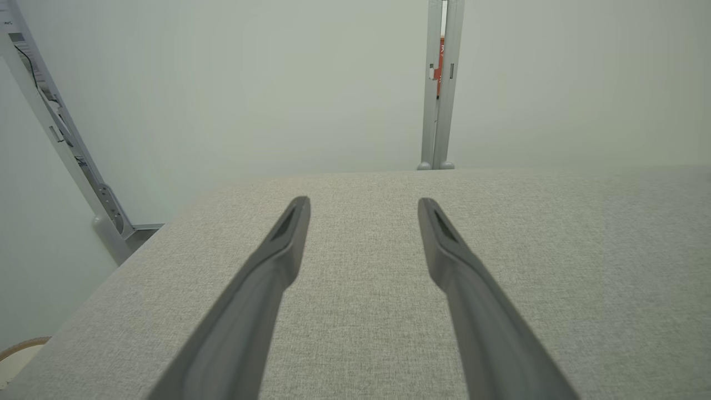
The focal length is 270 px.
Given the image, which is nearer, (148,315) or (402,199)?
(148,315)

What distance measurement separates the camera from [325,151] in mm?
776

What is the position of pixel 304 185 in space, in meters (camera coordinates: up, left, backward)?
(0.008, 0.081, -0.438)

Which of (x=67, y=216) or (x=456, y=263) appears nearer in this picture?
(x=456, y=263)

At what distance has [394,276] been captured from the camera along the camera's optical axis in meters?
0.253

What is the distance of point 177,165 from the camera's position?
2.632 feet

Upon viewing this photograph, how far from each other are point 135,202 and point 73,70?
0.405m

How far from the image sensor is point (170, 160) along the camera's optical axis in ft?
2.603

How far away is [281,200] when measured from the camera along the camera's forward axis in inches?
15.69

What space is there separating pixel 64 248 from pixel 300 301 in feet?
2.204

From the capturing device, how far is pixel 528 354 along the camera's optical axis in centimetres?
5.3

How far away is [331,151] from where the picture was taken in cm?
77.4

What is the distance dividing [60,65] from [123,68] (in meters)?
0.176

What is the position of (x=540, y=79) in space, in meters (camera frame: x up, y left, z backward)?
(0.278, -0.465, -0.663)

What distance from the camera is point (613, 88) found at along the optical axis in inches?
26.18

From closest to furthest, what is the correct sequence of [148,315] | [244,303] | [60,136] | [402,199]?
[244,303] → [148,315] → [402,199] → [60,136]

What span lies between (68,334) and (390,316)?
0.300 metres

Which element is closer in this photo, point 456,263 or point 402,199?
point 456,263

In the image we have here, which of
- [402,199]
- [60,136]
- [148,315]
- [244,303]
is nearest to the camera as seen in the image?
[244,303]

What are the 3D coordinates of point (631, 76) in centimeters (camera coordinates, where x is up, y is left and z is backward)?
(28.7, -70.1, -64.9)

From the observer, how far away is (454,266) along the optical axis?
0.077 m

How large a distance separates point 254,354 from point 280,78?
715 mm

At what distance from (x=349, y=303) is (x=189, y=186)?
2.616ft
